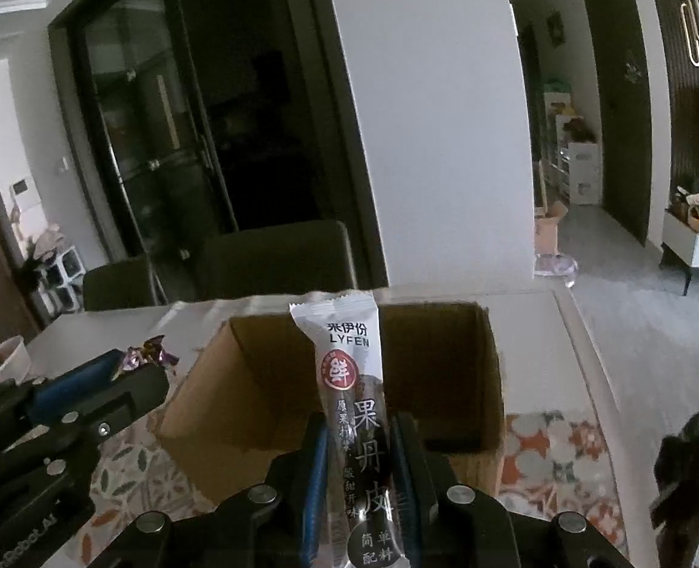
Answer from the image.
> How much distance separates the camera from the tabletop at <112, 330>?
77.0cm
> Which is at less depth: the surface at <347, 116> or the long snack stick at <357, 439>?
the long snack stick at <357, 439>
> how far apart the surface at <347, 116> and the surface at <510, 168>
59.3cm
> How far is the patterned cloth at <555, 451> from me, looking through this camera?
29.2cm
